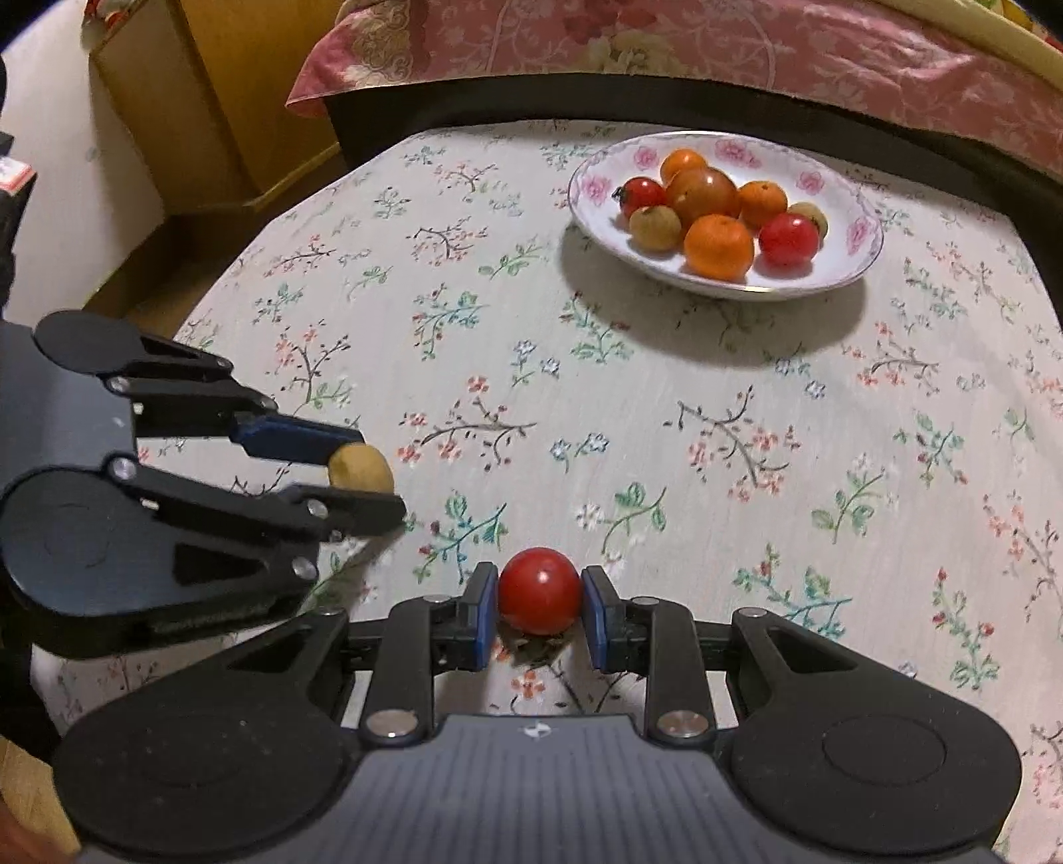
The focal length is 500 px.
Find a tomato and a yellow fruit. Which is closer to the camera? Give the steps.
Tomato: pixel (540, 589), depth ~ 12.9 cm
Yellow fruit: pixel (359, 469), depth ~ 17.3 cm
Depths: 12.9 < 17.3
Answer: tomato
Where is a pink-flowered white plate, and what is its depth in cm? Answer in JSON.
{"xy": [598, 200], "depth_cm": 25.5}
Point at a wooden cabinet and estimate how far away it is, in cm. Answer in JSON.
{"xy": [220, 100], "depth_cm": 51.0}
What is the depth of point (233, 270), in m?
0.354
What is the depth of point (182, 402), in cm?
13.0
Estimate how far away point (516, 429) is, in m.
0.204
